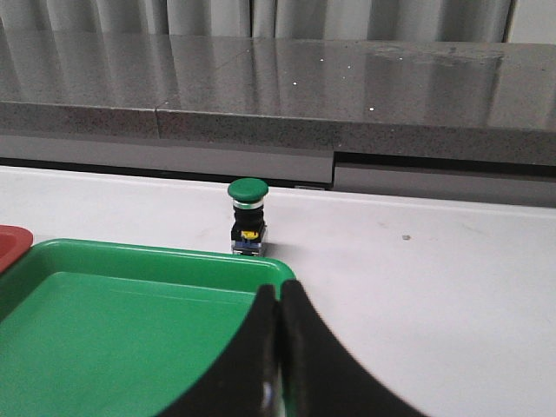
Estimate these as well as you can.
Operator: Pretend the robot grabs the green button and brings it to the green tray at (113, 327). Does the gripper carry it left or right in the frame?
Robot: left
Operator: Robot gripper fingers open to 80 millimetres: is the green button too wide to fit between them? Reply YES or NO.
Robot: NO
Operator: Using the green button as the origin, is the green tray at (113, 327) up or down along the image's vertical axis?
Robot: down
